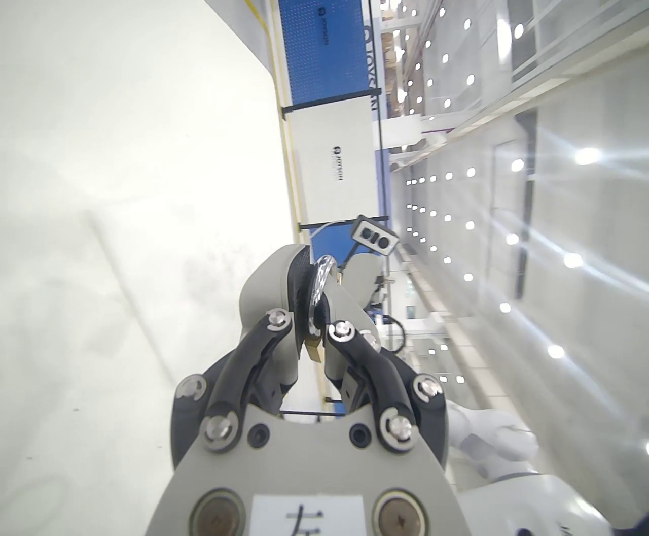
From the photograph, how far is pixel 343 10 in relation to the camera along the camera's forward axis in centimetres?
234.4

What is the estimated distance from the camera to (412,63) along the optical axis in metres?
7.064

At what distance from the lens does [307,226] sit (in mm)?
3217

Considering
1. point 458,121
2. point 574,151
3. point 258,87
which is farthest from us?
point 458,121

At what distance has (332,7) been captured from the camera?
2.350m

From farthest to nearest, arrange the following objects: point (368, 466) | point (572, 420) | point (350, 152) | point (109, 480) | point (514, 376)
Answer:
point (514, 376) → point (572, 420) → point (350, 152) → point (109, 480) → point (368, 466)

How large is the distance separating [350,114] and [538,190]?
488.8cm

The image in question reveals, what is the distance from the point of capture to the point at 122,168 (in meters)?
0.206

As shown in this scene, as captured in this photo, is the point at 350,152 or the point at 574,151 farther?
the point at 574,151

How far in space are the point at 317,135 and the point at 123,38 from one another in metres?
2.965

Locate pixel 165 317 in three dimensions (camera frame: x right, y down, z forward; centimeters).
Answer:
(-15.8, 5.2, 24.9)

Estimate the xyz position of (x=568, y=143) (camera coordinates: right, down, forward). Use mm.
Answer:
(4780, -2345, 4173)

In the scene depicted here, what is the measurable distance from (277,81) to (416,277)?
23.289ft

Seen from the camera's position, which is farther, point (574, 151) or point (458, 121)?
point (458, 121)

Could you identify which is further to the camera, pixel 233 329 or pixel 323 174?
pixel 323 174

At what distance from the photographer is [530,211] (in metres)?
5.156

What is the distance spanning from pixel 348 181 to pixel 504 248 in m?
5.263

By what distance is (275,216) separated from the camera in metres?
0.587

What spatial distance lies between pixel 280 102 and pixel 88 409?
10.815 ft

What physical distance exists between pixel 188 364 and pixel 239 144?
14.07 inches

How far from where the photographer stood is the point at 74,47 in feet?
0.518

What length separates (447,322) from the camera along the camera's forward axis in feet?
23.951

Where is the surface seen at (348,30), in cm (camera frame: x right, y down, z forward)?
(34.2, -249.0, 240.2)
